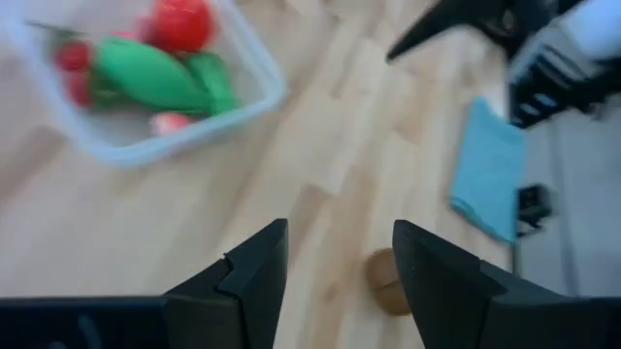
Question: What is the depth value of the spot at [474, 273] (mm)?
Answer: Around 67 millimeters.

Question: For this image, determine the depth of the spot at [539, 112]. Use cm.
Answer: Around 79.4 centimeters.

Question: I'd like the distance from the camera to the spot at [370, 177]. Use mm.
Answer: Roughly 397 millimeters from the viewpoint.

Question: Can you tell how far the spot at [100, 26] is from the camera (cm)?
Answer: Approximately 31.1 centimeters.

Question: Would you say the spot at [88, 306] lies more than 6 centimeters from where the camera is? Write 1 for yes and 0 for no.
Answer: 0

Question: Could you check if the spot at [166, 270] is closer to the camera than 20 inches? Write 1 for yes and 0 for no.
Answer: 1

